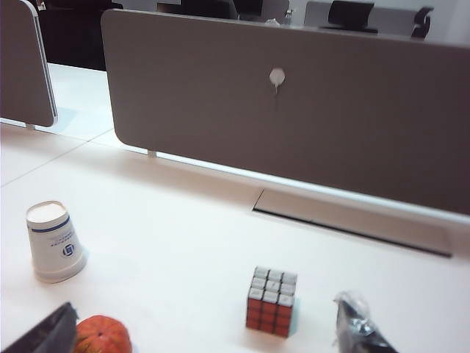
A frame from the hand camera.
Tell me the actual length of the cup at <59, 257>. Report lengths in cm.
~12.0 centimeters
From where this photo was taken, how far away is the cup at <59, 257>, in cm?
~48.5 centimeters
